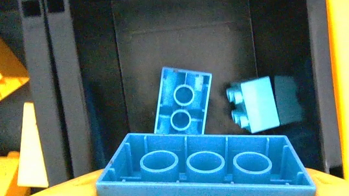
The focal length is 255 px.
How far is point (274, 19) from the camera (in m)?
0.147
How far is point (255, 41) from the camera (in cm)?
18.4
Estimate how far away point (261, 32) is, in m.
0.170
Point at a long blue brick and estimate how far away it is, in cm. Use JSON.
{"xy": [206, 188], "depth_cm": 7.1}
